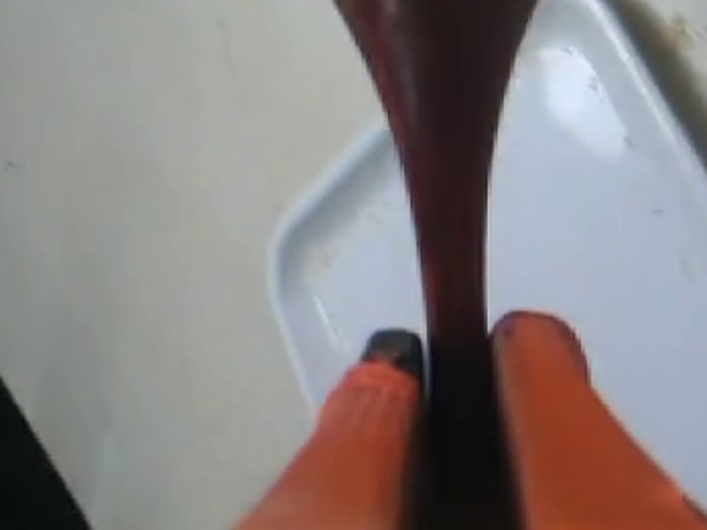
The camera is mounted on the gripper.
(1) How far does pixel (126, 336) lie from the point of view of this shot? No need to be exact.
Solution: About 21 in from the camera.
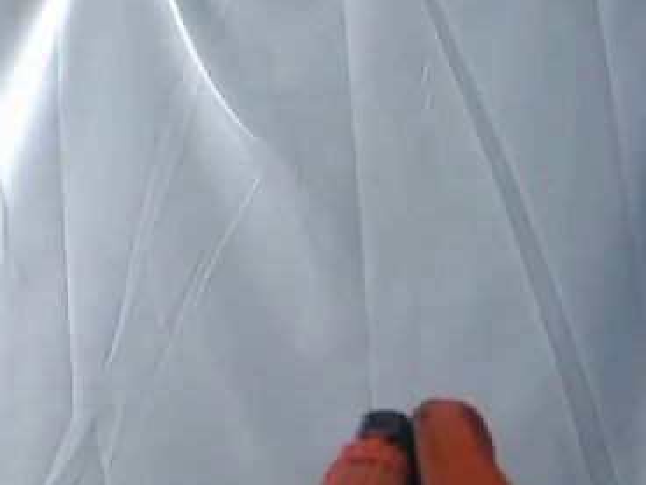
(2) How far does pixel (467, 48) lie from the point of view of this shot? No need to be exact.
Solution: About 29 in from the camera.
